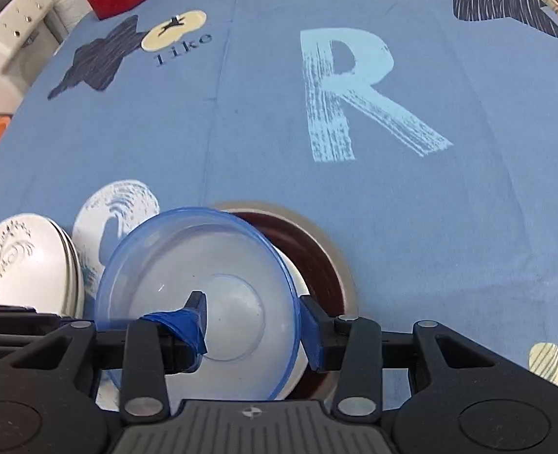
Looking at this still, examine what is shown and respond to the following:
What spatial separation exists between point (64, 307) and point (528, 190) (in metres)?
0.361

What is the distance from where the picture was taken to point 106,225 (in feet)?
1.022

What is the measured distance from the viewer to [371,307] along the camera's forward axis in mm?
226

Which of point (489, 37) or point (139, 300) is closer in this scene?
point (139, 300)

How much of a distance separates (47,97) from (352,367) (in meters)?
0.613

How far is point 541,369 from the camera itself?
6.95 inches

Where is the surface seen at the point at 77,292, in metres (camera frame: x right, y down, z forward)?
(-0.155, 0.052, 0.247)

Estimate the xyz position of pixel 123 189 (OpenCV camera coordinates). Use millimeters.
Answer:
(-150, -36, 329)

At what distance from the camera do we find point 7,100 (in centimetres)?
61.6

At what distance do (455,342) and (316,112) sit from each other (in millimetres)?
270

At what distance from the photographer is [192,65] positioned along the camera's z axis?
15.89 inches

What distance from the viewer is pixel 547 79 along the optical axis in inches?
10.91

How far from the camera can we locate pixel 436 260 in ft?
0.756

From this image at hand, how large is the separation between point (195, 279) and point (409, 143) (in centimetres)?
20.3

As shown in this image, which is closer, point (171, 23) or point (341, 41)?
point (341, 41)

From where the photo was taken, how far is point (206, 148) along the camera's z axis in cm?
32.7

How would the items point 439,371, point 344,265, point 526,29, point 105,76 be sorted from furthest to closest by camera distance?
point 105,76 > point 526,29 > point 344,265 > point 439,371

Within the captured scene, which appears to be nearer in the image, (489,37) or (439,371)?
(439,371)

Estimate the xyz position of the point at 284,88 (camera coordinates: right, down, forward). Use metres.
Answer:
(0.006, -0.138, 0.344)

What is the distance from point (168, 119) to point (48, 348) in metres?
0.329

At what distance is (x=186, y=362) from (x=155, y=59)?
45.1cm

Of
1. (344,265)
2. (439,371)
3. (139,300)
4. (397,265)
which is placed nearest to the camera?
(439,371)

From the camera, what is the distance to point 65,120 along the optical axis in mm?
424
